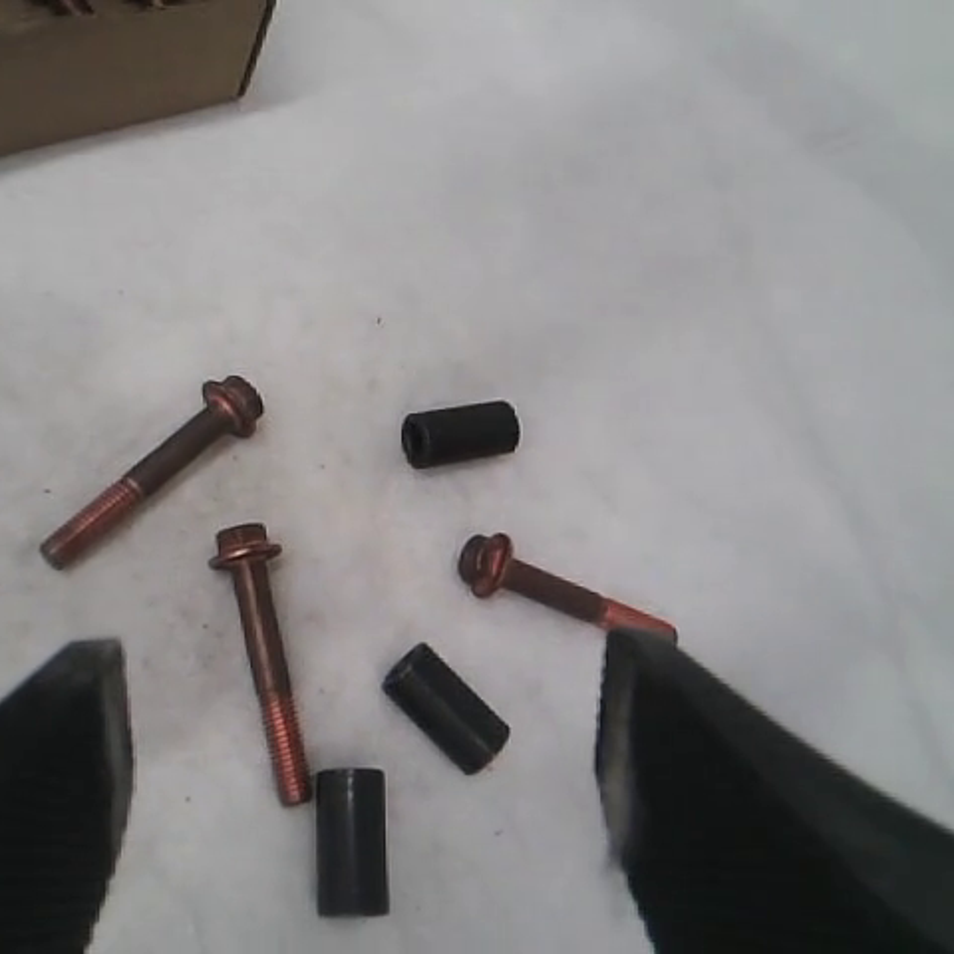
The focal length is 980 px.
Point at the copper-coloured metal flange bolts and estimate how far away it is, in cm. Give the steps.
Location: (259, 658)
Edge pixels: (242, 526), (273, 772)
Span in the image = √((273 − 242)² + (772 − 526)²) = 248 px
Physical span ≈ 6.5 cm
Depth = focal length × physical span / span in the image = 980 × 6.5 / 248 = 25.7 cm
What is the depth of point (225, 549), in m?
0.266
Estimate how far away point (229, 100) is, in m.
0.340
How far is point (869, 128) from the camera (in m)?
0.455
